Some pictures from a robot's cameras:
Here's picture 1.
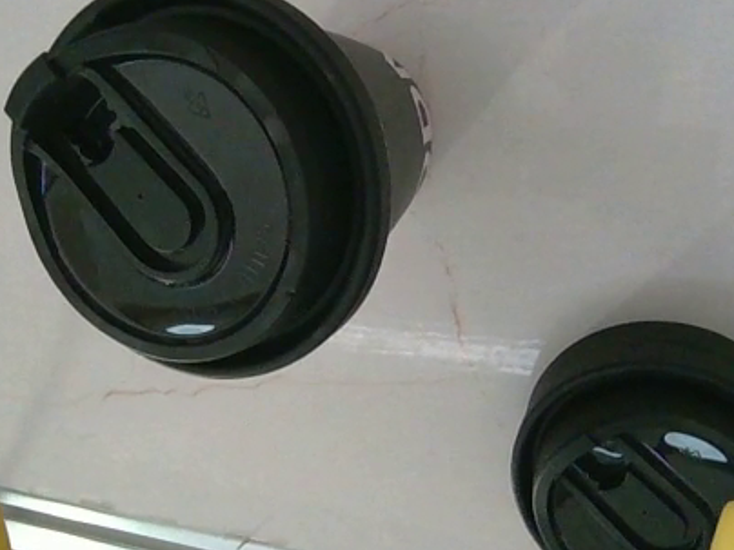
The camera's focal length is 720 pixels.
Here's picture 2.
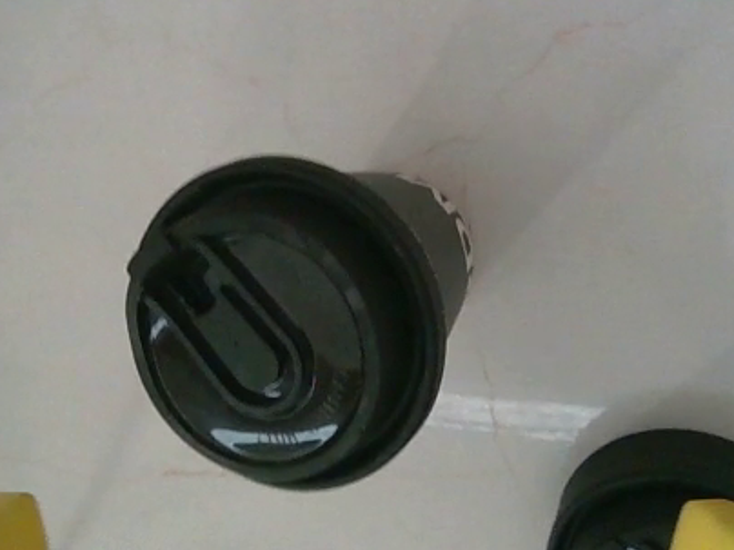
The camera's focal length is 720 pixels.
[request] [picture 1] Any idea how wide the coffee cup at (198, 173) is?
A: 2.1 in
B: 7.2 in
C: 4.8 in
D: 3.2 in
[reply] D: 3.2 in
